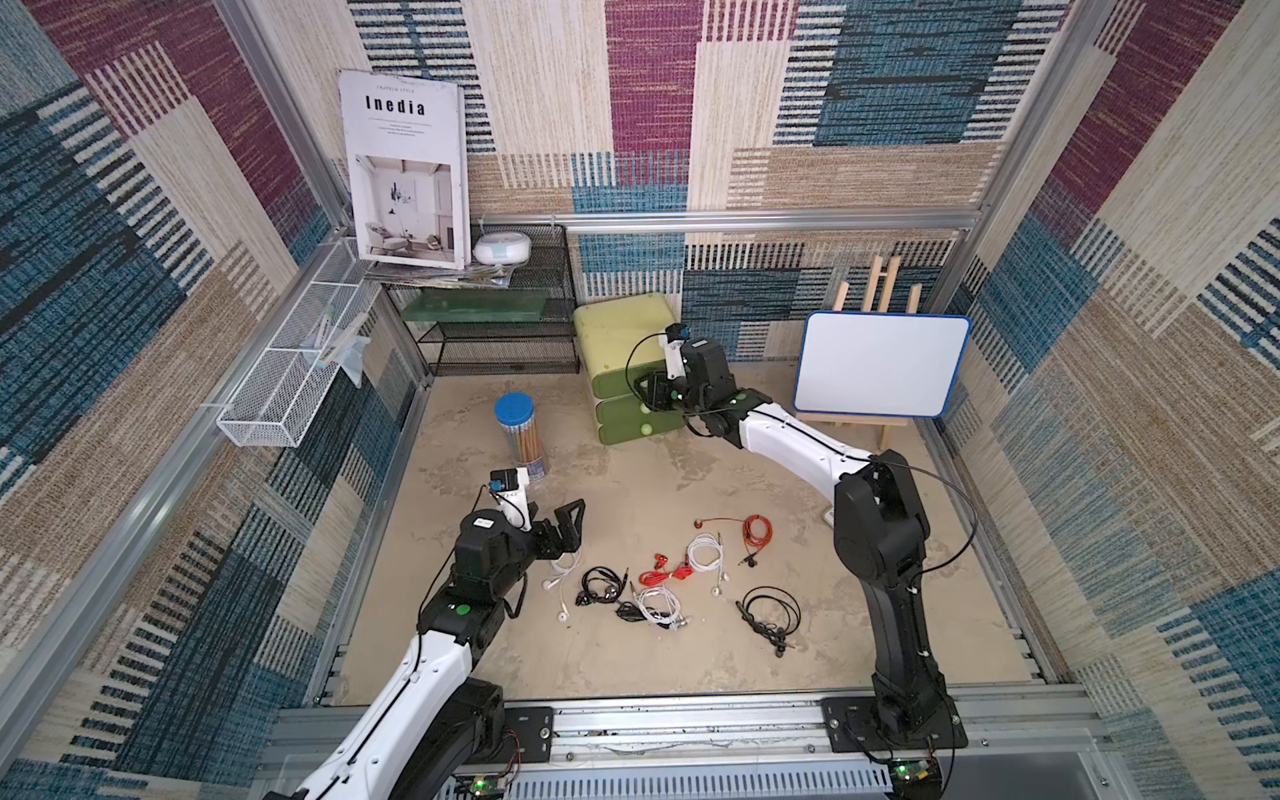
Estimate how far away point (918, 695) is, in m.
0.646
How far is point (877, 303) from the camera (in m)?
0.929
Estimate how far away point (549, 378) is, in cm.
121.5
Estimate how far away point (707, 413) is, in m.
0.745
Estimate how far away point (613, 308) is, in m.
1.039
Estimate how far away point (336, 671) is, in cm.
83.1
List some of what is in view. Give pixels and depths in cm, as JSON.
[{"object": "black earphones", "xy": [774, 612], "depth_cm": 86.5}, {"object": "white wire basket", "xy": [276, 396], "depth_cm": 72.3}, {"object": "white oval device", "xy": [500, 249], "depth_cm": 87.9}, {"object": "blue framed whiteboard", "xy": [907, 365], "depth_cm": 97.6}, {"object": "black wire shelf rack", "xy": [524, 328], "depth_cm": 118.0}, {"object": "Inedia magazine", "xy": [405, 221], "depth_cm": 82.3}]
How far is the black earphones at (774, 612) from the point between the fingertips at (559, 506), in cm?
40.9
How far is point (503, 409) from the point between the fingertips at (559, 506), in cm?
20.8
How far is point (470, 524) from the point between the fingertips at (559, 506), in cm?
21.4
